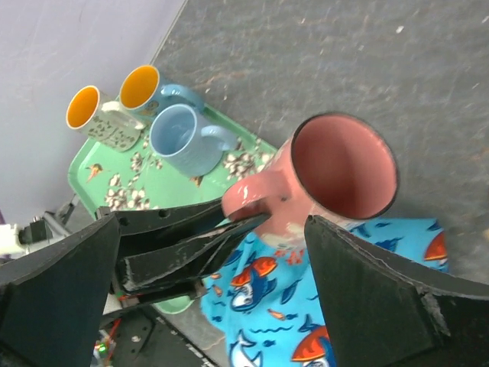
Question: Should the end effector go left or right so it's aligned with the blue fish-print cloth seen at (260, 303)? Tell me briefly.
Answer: Hmm, right.

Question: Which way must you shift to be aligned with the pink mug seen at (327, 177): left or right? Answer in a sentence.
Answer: It's right for the pink mug seen at (327, 177).

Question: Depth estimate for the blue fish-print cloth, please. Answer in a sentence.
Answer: The blue fish-print cloth sits about 432 millimetres away.

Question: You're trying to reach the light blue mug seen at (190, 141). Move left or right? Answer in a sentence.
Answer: Pretty sure it's left.

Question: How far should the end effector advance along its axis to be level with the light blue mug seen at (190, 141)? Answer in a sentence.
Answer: That'd be 278 millimetres.

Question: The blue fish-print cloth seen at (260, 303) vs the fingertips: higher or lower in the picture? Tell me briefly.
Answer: The blue fish-print cloth seen at (260, 303) is lower in the picture.

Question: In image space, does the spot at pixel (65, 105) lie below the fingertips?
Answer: No.

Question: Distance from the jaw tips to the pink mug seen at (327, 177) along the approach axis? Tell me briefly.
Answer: Approximately 109 millimetres.

